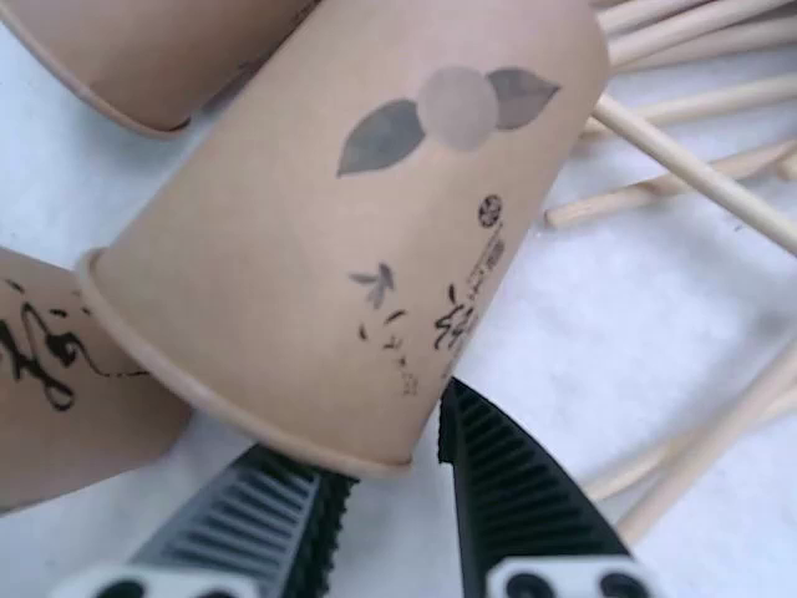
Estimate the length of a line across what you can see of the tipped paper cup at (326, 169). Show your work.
Real size ~ 5.8 cm
Opposite edges: (223, 115), (507, 264)
Size in the image = sqrt((507 - 223)**2 + (264 - 115)**2) = 321 px
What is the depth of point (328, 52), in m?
0.094
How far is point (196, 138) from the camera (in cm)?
16.9
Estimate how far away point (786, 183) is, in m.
0.127
